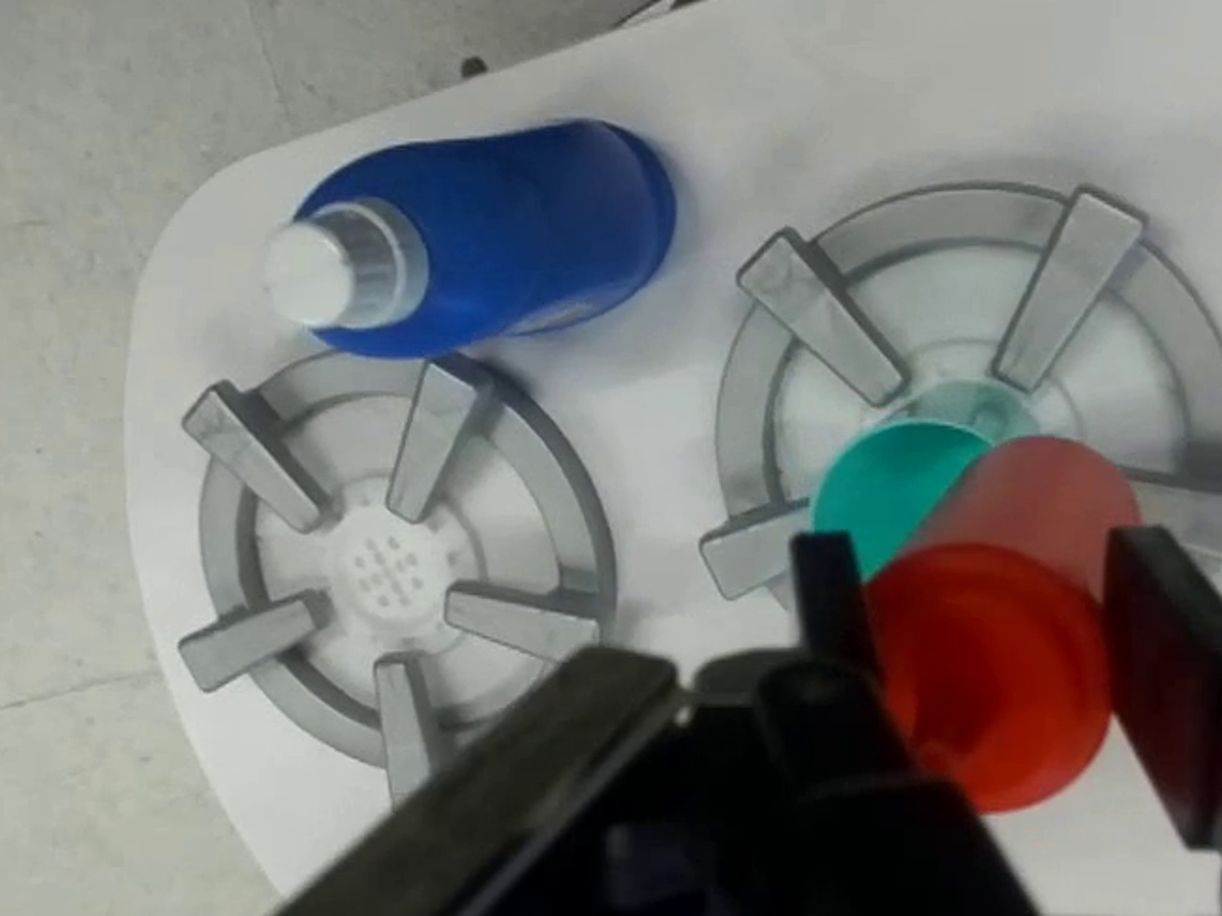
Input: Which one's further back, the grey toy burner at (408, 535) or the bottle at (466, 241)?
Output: I think the grey toy burner.
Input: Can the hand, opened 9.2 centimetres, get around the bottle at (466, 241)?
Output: yes
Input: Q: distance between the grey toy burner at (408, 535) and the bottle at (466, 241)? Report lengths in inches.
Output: That's roughly 5.5 inches.
